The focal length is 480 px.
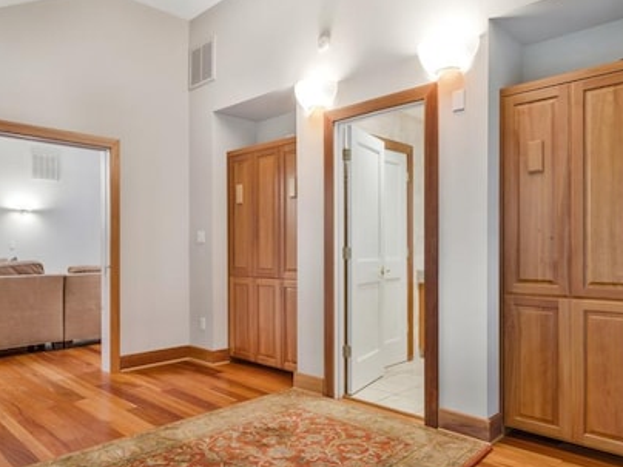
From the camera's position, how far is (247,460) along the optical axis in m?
2.45

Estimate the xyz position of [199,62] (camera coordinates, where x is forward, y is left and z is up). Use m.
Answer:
(4.70, 1.11, 1.68)

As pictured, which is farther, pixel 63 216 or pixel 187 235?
pixel 63 216

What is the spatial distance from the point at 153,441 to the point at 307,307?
1544mm

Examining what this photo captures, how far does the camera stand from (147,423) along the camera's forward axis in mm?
2976

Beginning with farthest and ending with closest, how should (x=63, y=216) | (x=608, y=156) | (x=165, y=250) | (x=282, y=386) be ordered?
(x=63, y=216)
(x=165, y=250)
(x=282, y=386)
(x=608, y=156)

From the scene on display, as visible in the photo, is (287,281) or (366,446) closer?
(366,446)

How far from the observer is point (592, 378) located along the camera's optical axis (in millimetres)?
2691

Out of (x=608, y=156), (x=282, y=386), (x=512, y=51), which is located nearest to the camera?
(x=608, y=156)

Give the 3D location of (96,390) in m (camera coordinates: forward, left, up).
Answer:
(3.63, 1.71, -1.25)

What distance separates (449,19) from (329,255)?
1701 mm

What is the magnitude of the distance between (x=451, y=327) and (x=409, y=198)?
2.09 metres

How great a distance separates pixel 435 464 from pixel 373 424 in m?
0.59

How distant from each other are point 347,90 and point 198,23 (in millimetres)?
2130

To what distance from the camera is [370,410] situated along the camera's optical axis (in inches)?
130

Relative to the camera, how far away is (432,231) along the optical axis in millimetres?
3061

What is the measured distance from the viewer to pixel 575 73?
2745mm

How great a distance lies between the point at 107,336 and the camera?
419 centimetres

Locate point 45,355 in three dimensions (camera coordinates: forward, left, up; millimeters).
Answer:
(4805, 2820, -1290)

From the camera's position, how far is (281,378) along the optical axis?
4.16 meters

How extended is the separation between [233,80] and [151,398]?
2.81 m

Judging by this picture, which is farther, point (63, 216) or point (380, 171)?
point (63, 216)

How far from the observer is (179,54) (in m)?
4.79
